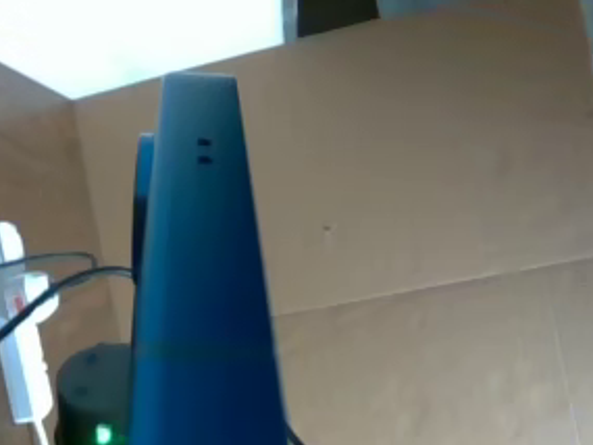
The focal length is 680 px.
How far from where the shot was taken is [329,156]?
3.350ft

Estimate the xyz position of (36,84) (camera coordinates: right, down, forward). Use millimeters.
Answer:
(-366, -196, 913)

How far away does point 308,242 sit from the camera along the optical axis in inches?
40.22

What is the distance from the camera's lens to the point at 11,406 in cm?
63.4

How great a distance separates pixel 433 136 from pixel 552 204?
185mm

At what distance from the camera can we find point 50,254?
2.670 ft

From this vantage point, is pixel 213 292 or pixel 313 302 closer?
pixel 213 292

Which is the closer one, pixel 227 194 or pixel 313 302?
pixel 227 194

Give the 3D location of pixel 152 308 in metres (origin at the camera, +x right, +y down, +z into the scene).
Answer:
(-0.018, 0.011, 0.081)

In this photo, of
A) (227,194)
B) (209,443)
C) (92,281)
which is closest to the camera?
(209,443)

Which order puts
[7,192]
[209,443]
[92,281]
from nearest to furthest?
1. [209,443]
2. [7,192]
3. [92,281]

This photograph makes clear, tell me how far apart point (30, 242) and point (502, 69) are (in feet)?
2.241

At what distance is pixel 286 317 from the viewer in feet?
3.348

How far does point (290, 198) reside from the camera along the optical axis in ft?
3.358

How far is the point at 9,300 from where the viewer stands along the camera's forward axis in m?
0.622

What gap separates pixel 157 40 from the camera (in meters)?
0.883

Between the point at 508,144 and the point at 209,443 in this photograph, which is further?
the point at 508,144

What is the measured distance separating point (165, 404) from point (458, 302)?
3.209 ft

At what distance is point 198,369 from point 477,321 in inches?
38.71

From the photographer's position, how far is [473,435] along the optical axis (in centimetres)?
101.6

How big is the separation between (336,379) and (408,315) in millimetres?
142

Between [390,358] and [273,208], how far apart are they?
27.7 centimetres

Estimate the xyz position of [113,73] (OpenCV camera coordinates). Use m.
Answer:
(-0.272, -0.220, 0.980)
